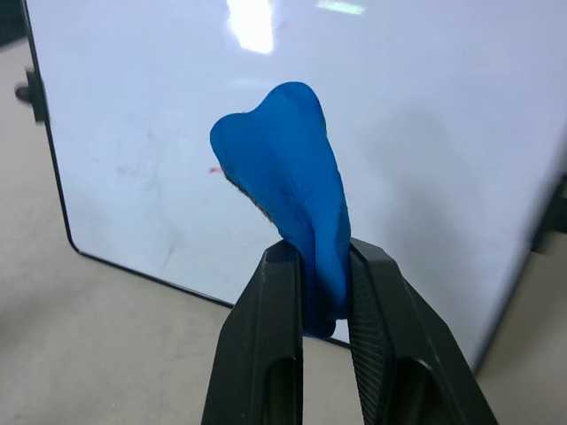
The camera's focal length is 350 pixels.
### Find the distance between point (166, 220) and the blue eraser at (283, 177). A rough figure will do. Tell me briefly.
Roughly 15 cm.

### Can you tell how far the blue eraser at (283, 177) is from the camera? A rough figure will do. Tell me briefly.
About 10 cm from the camera.

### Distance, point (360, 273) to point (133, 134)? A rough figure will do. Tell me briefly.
Around 18 cm.

